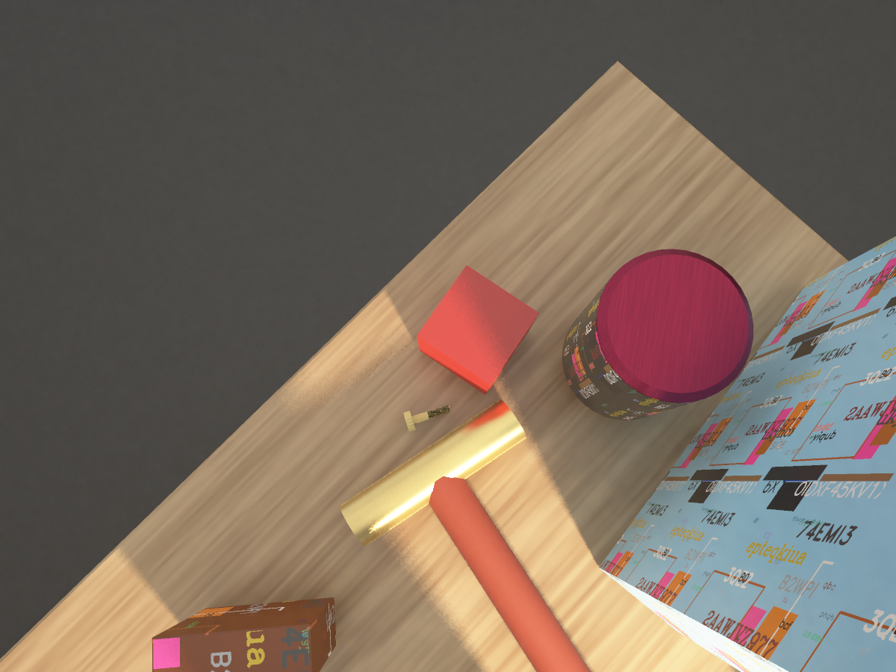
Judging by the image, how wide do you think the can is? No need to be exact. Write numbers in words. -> Seven centimetres
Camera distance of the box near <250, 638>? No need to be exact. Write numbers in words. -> Thirty-five centimetres
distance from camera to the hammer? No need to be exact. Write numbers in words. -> Forty-one centimetres
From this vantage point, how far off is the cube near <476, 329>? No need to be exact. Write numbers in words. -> Forty-one centimetres
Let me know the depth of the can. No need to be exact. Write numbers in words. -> Thirty-five centimetres
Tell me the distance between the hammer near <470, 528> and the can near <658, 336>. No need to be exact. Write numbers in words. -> Fifteen centimetres
